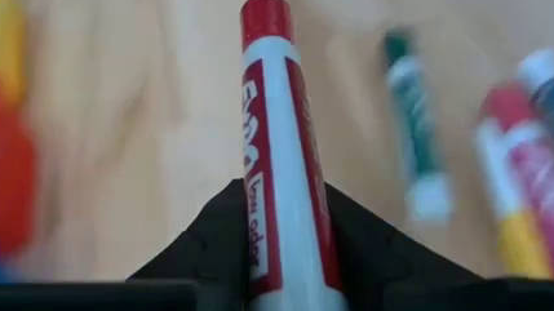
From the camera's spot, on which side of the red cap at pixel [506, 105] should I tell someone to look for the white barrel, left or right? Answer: left
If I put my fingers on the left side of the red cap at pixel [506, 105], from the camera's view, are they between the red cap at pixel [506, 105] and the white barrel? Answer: yes
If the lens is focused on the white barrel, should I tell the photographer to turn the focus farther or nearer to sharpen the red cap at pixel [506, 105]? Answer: farther
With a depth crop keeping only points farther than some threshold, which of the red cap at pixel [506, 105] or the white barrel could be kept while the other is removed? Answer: the red cap
